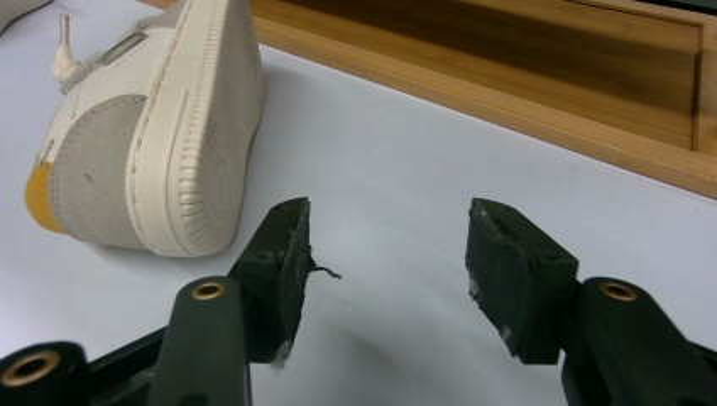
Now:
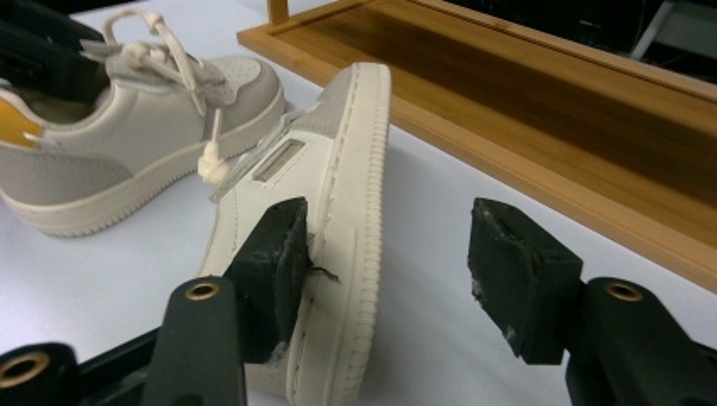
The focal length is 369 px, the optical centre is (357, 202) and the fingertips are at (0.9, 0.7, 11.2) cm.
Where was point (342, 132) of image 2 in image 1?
[181, 21]
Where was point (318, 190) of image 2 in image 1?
[155, 66]
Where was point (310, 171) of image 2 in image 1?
[149, 54]
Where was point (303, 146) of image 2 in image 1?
[147, 37]
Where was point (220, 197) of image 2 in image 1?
[69, 89]
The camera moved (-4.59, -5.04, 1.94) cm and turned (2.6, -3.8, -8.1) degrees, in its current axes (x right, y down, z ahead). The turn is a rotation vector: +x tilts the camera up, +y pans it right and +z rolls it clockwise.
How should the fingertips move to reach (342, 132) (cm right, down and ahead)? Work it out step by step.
In image 1: (181, 21)
Lens distortion: small
With the camera's turn undone = (181, 21) rotated by (-2.6, 3.8, 8.1) degrees = (238, 26)
Shift in y = 26 − 132 = -106 px
Pixels from centre = 26 − 202 = -176 px
Depth = (focal length × move down − pixels from centre × move ahead) ÷ shift = (369 × (-5.04) − (-176) × 1.94) ÷ (-106) = (-1859.76 − (-341.44)) ÷ (-106) = -1518.32 ÷ (-106) = 14.3 cm
Right of the camera = (x − centre x) × depth ÷ focal length = (342 − 357) × 14.3 ÷ 369 = -0.6 cm
Down from the camera = (y − centre y) × depth ÷ focal length = (132 − 202) × 14.3 ÷ 369 = -2.7 cm
From the fingertips = (right, down, depth) − fingertips = (-0.6, -2.7, 14.3) − (0.9, 0.7, 11.2) = (-1.5, -3.4, 3.1) cm
If I closed now, would that point be between the fingertips? no
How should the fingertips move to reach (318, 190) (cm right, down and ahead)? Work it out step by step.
In image 1: (155, 66)
Lens distortion: small
With the camera's turn undone = (155, 66) rotated by (-2.6, 3.8, 8.1) degrees = (207, 65)
Shift in y = 65 − 190 = -125 px
Pixels from centre = 65 − 202 = -137 px
Depth = (focal length × move down − pixels from centre × move ahead) ÷ shift = (369 × (-5.04) − (-137) × 1.94) ÷ (-125) = (-1859.76 − (-265.78)) ÷ (-125) = -1593.98 ÷ (-125) = 12.8 cm
Right of the camera = (x − centre x) × depth ÷ focal length = (318 − 357) × 12.8 ÷ 369 = -1.4 cm
Down from the camera = (y − centre y) × depth ÷ focal length = (190 − 202) × 12.8 ÷ 369 = -0.4 cm
From the fingertips = (right, down, depth) − fingertips = (-1.4, -0.4, 12.8) − (0.9, 0.7, 11.2) = (-2.3, -1.1, 1.6) cm
If I closed now, would that point be between the fingertips? no
